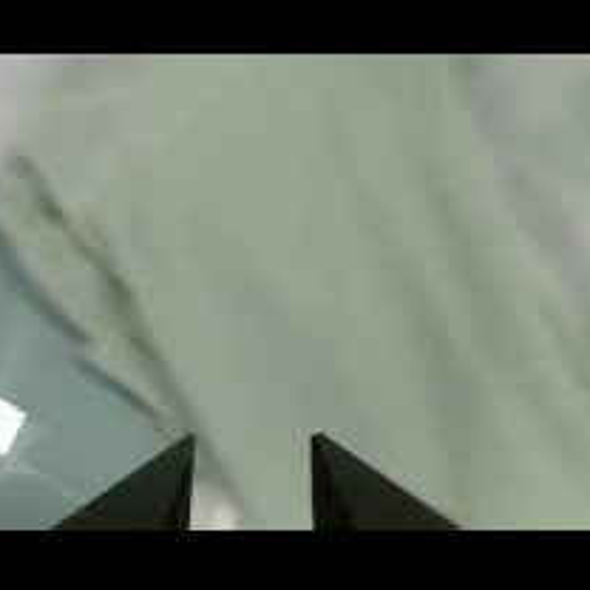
camera range to point (480,367) (meters): 0.303
camera range to point (529,290) (meters): 0.291
camera range to point (131,307) (meters): 0.333
camera range to point (296,446) (meters): 0.328
camera range to point (199,285) (meters): 0.324
camera range to point (7,466) (meters): 0.370
lens-to-point (157,148) distance (meters): 0.316
distance from point (199,285) to point (296,446) (meters): 0.096
